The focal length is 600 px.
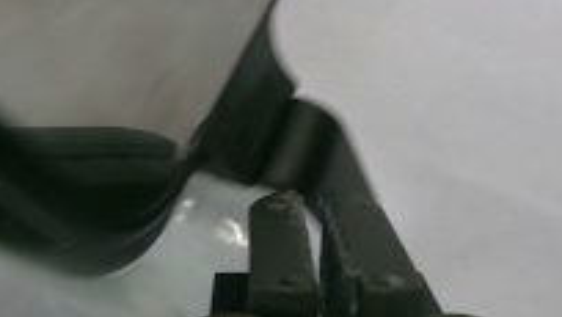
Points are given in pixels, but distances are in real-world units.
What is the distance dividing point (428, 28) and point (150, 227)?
0.13 m

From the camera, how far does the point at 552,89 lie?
0.18 m

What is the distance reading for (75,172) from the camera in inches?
4.09

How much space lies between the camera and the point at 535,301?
15.3 centimetres

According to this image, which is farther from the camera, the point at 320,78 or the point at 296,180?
the point at 320,78

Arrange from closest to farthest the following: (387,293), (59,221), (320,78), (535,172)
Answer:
1. (387,293)
2. (59,221)
3. (535,172)
4. (320,78)

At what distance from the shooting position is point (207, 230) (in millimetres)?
188

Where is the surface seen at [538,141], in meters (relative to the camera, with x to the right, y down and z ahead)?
(0.074, -0.004, 0.175)

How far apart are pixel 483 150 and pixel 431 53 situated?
1.57 inches

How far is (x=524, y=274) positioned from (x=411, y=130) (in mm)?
55

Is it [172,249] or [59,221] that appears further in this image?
[172,249]

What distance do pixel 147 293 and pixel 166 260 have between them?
1.2 centimetres

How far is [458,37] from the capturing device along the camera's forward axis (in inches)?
7.91

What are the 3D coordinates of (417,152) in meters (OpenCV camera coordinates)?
(0.041, -0.001, 0.183)

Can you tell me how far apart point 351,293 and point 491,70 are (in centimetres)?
13.6

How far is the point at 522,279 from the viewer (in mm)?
157

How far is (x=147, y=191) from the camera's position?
0.10 metres

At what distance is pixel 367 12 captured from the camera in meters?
0.22

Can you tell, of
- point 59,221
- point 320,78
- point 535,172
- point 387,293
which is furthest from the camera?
point 320,78

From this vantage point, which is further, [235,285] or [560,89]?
[560,89]

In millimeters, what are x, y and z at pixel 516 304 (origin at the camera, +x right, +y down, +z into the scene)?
(61, 38, 154)

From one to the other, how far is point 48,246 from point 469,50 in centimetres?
14.7

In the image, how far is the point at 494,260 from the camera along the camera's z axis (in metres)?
0.16
